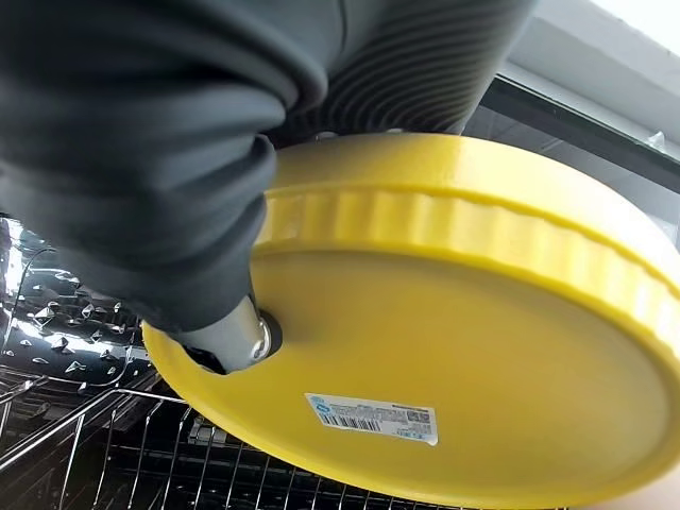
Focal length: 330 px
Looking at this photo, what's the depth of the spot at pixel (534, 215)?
7.0 centimeters, roughly.
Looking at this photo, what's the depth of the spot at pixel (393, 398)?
14.9 centimeters, roughly.
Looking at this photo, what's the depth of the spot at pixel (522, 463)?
16.8 centimeters, roughly.
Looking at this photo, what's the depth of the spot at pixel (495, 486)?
18.8 centimeters, roughly.
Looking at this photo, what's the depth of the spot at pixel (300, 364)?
14.4 centimeters, roughly.
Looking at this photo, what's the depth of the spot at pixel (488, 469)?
18.1 centimeters, roughly.
